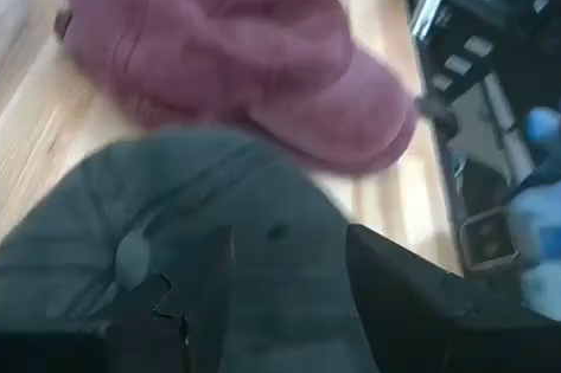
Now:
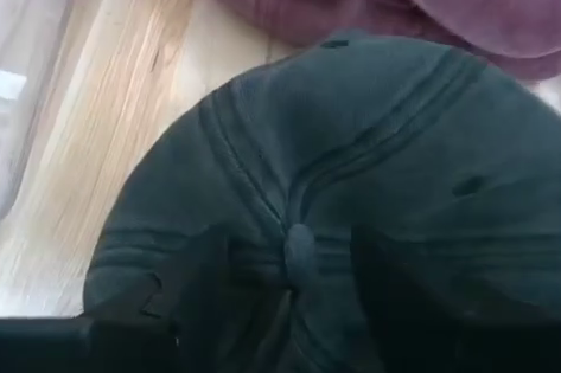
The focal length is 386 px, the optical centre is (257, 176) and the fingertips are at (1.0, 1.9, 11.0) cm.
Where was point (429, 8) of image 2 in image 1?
[266, 124]
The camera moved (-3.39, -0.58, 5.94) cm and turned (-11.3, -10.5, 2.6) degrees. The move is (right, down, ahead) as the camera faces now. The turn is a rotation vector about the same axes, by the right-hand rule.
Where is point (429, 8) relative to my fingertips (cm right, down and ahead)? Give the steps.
Same point in image 1: (266, 124)
Lens distortion: small
With the camera's turn undone = (266, 124) rotated by (11.3, 10.5, -2.6) degrees = (336, 39)
Parallax in x = 336 - 429 = -93 px
Pixels from centre = 336 - 257 = 79 px
Depth = (focal length * move right - pixels from centre * move ahead) / parallax = (386 * (-3.39) - 79 * 5.94) / (-93) = (-1308.54 - 469.26) / (-93) = -1777.8 / (-93) = 19.1 cm
Right of the camera = (x - centre x) * depth / focal length = (429 - 257) * 19.1 / 386 = 8.5 cm
Down from the camera = (y - centre y) * depth / focal length = (8 - 176) * 19.1 / 386 = -8.3 cm
Offset = (right, down, depth) - fingertips = (8.5, -8.3, 19.1) - (1.0, 1.9, 11.0) = (7.5, -10.2, 8.1) cm
Between the fingers? no
